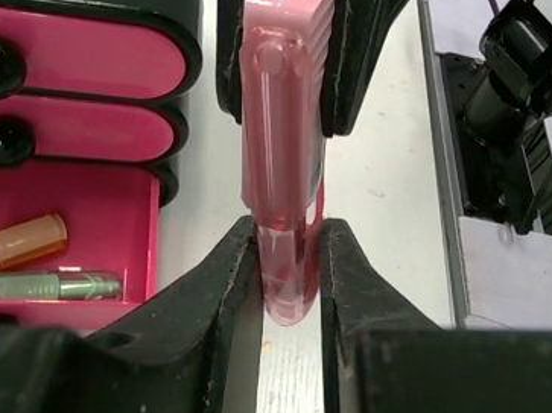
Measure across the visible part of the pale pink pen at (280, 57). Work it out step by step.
Physical size ≈ 1.4 cm
Endpoints: (240, 55), (324, 61)
Size in pixels = √((324 - 240)² + (61 - 55)²) = 84 px
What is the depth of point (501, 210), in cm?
52.0
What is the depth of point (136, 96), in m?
0.319
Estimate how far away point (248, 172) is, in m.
0.109
